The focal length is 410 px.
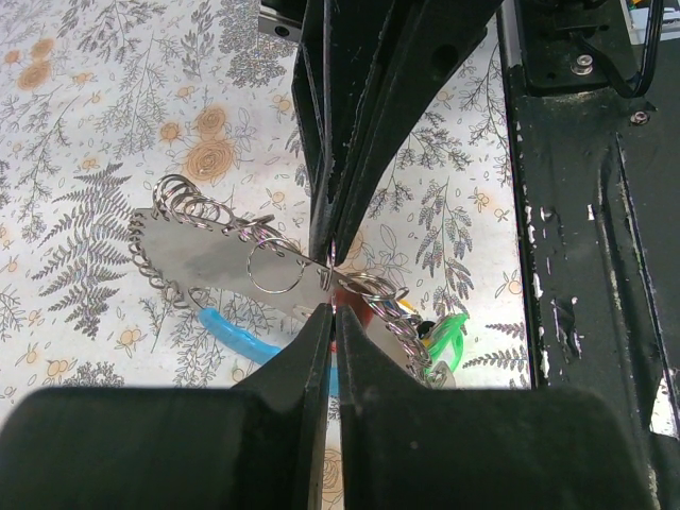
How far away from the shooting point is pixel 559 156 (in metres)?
0.275

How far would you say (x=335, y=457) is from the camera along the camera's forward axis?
0.774 ft

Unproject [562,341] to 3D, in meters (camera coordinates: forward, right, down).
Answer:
(0.233, 0.125, 0.046)

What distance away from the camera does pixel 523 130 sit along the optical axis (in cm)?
28.9

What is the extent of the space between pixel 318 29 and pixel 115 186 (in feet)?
0.916

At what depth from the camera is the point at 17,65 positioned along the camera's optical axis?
0.448m

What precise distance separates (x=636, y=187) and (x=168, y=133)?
35.9cm

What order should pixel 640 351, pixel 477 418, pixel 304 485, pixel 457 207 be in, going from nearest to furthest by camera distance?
pixel 477 418 < pixel 304 485 < pixel 640 351 < pixel 457 207

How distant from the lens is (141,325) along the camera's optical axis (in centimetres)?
29.4

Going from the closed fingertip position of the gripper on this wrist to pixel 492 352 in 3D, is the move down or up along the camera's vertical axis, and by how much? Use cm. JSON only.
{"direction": "down", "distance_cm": 3.5}

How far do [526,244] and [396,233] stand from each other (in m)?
0.082

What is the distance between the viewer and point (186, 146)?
1.152 feet

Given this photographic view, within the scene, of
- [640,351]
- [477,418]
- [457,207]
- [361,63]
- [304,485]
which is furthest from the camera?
[457,207]

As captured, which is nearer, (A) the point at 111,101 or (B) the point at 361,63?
(B) the point at 361,63

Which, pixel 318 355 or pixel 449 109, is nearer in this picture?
pixel 318 355

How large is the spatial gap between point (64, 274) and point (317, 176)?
271 mm

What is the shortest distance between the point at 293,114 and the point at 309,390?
0.303m

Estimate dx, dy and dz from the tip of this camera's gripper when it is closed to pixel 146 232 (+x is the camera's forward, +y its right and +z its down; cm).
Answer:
(6.0, -9.6, -3.3)

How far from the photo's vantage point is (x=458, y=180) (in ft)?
0.938

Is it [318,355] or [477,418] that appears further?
[318,355]

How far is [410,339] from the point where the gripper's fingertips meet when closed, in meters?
0.038

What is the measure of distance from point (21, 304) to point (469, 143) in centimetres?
36.6

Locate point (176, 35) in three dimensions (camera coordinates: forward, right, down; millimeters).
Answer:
(410, -166, -226)

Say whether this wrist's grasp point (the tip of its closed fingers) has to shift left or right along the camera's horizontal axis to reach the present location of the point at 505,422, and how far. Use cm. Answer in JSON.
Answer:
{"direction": "right", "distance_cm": 1.7}

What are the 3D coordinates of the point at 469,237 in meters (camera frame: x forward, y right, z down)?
(0.269, 0.082, -0.015)

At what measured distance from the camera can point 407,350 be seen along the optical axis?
0.170 metres

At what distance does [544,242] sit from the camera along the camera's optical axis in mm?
256
